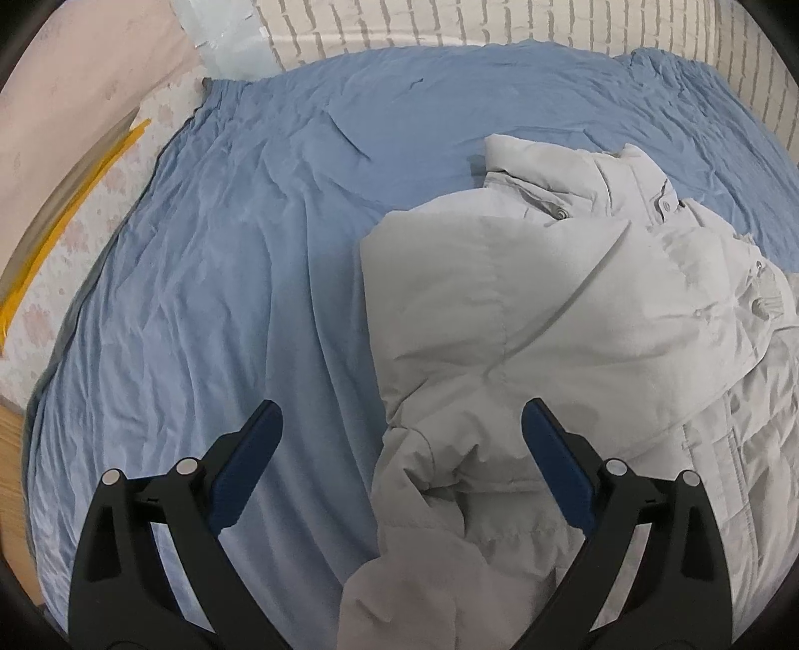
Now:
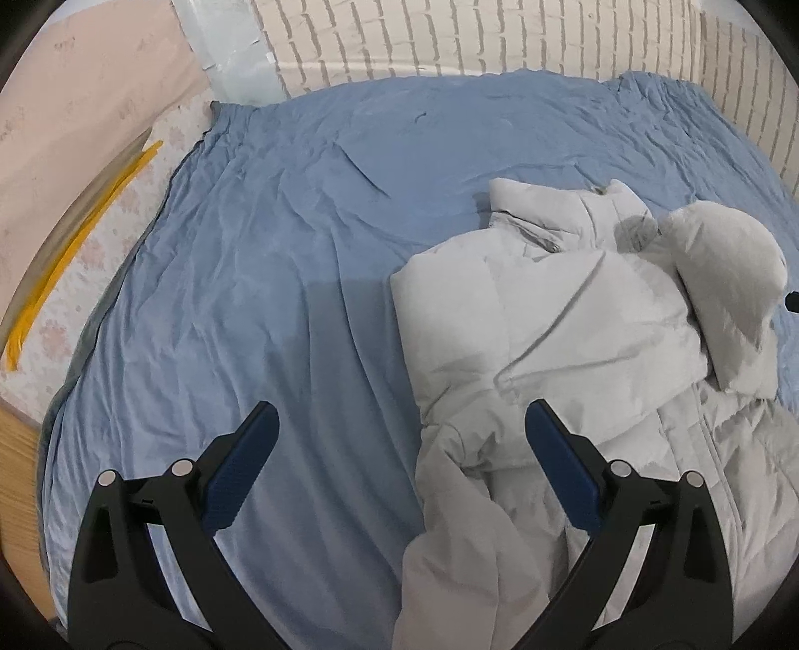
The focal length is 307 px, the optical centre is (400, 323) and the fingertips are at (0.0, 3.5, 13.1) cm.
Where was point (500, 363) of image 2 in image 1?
[493, 353]
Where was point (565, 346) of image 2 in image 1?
[575, 333]
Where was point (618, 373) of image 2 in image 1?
[642, 373]
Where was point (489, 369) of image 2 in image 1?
[477, 360]
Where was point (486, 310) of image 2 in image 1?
[475, 283]
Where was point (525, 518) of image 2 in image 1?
[505, 554]
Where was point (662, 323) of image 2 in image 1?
[694, 315]
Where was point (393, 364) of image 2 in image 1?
[357, 349]
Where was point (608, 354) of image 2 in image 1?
[631, 346]
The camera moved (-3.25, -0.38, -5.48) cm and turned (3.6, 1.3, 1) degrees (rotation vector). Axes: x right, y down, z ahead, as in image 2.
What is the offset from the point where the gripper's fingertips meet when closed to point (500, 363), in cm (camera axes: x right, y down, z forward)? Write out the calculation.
In image 1: (493, 353)
Lens distortion: too large to triangulate
Estimated depth: about 23.5 cm
Right of the camera: about 8.1 cm
Down from the camera: about 3.2 cm
From the fingertips = (right, down, depth) - fingertips = (8.1, 3.2, 23.5) - (0.0, 3.5, 13.1) = (8.1, -0.3, 10.4) cm
Between the fingers? no
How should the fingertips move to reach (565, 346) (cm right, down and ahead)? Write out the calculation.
In image 1: (575, 333)
Lens distortion: too large to triangulate
Estimated depth: about 21.1 cm
Right of the camera: about 12.7 cm
Down from the camera: about 1.8 cm
From the fingertips = (right, down, depth) - fingertips = (12.7, 1.8, 21.1) - (0.0, 3.5, 13.1) = (12.7, -1.7, 8.0) cm
Between the fingers? no
